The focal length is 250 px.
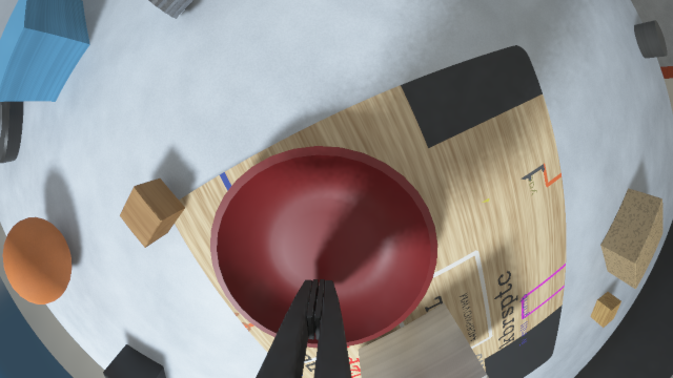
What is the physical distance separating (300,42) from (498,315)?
7.53 inches

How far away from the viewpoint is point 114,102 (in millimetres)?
94

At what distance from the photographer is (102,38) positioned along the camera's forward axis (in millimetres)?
84

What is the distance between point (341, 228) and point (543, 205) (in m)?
0.117

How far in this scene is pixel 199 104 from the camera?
3.82 inches

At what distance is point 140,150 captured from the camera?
0.330 feet

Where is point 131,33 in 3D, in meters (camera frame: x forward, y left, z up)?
(0.086, 0.115, 0.088)

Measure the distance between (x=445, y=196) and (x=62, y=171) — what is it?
9.84 inches

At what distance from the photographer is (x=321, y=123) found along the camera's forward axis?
0.099m

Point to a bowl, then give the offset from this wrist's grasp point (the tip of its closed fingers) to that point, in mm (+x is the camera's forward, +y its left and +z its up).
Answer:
[324, 237], offset (2, -2, 24)

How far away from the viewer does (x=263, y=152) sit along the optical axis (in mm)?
101

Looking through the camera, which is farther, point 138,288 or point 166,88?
point 138,288

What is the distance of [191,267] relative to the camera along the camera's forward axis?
0.374ft

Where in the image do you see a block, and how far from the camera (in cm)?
(150, 211), 8.5 cm

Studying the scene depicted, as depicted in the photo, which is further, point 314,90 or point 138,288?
point 138,288

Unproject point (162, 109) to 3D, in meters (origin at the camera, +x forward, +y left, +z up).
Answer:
(0.097, 0.085, 0.039)

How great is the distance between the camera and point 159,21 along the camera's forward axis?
0.086m

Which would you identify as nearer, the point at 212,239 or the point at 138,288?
the point at 212,239

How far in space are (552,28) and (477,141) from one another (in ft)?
0.331
